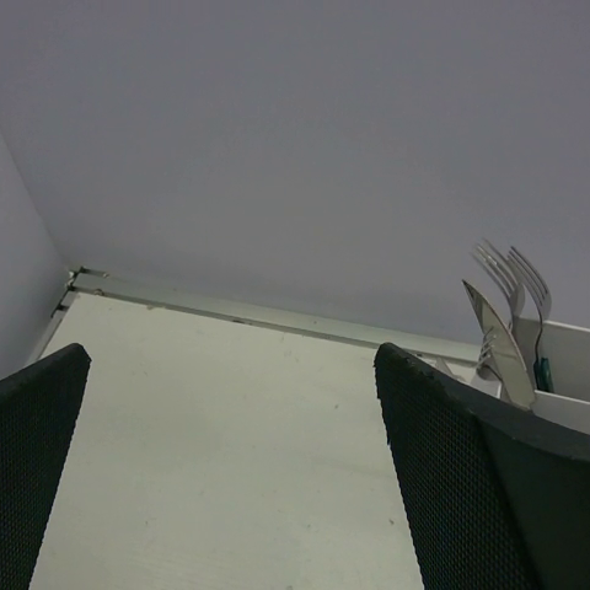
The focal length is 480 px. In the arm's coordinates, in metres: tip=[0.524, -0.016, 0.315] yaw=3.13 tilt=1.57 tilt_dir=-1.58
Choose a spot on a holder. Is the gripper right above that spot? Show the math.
Holder: pixel (589, 369)
Going straight down, the gripper lands at: (254, 586)
Offset right in the picture ≈ 0.261 m
Offset up in the picture ≈ 0.119 m
Picture right, in the arm's axes = (cos(yaw), sin(yaw)) = (cos(3.13), sin(3.13)) = (-1.000, 0.012)
Picture up, in the arm's axes = (-sin(yaw), cos(yaw)) = (-0.012, -1.000)
Move = offset right × picture right + offset up × picture up = 0.261 × (-1.000, 0.012) + 0.119 × (-0.012, -1.000) = (-0.262, -0.116) m
New position = tip + move = (0.524, -0.016) + (-0.262, -0.116) = (0.262, -0.132) m
Length of the move = √((-0.262)² + (-0.116)²) = 0.287 m
Lined up (within 0.02 m)? 0.287 ≥ 0.02, so no
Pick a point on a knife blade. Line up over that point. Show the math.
Knife blade: pixel (497, 332)
Going straight down, the gripper lands at: (254, 586)
Offset right in the picture ≈ 0.171 m
Offset up in the picture ≈ 0.116 m
Picture right, in the arm's axes = (cos(yaw), sin(yaw)) = (cos(3.13), sin(3.13)) = (-1.000, 0.012)
Picture up, in the arm's axes = (-sin(yaw), cos(yaw)) = (-0.012, -1.000)
Move = offset right × picture right + offset up × picture up = 0.171 × (-1.000, 0.012) + 0.116 × (-0.012, -1.000) = (-0.172, -0.114) m
New position = tip + move = (0.524, -0.016) + (-0.172, -0.114) = (0.352, -0.130) m
Length of the move = √((-0.172)² + (-0.114)²) = 0.206 m
Already lined up (within 0.02 m)? 0.206 ≥ 0.02, so no
